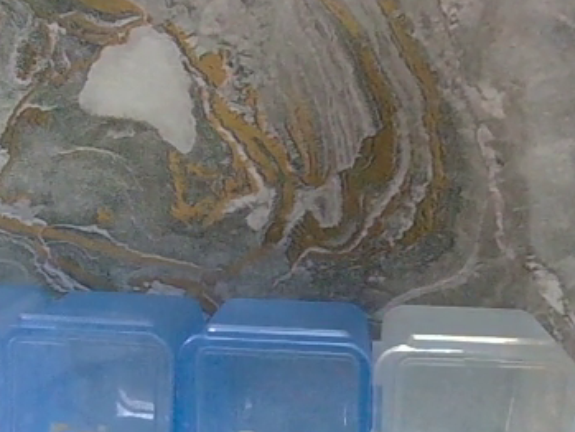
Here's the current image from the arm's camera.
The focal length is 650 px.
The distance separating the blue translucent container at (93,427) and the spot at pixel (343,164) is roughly 0.058 m.
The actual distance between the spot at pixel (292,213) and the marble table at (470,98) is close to 0.035 m.
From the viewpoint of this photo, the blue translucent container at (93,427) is 0.097 m away.
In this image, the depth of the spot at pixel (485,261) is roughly 0.108 m.
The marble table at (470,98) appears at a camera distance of 0.104 m.
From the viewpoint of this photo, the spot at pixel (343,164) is 0.109 m away.
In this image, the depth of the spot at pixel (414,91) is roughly 0.105 m.
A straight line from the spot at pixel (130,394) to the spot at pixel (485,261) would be 0.061 m long.
